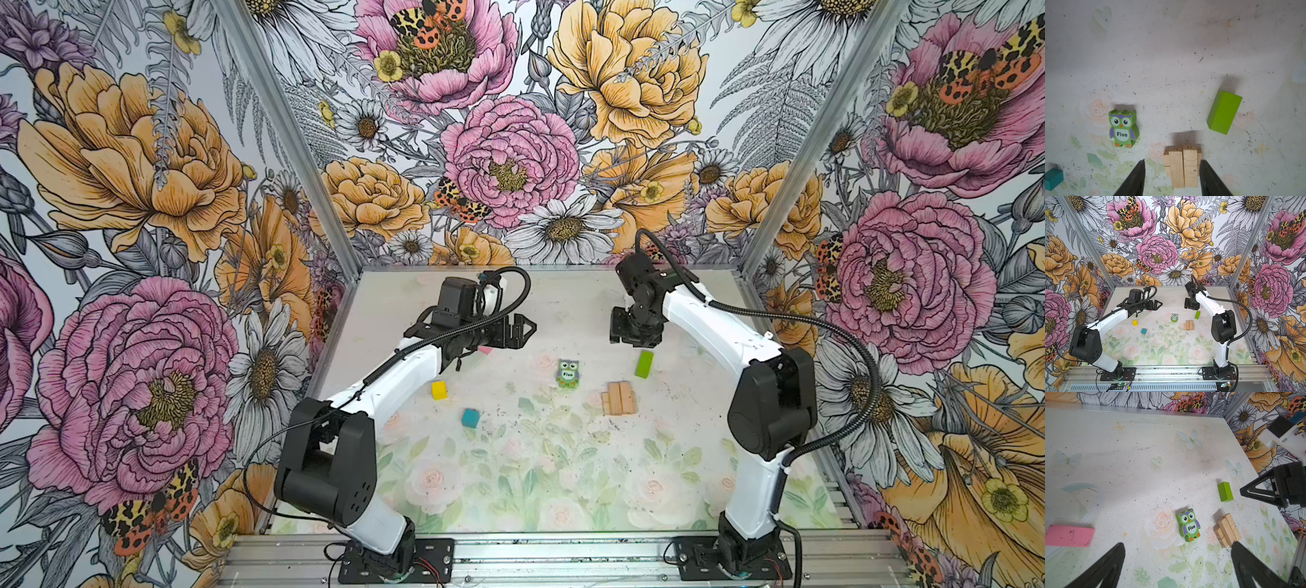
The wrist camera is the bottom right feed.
the pink bar at pixel (1068, 535) lateral offset: 18cm left
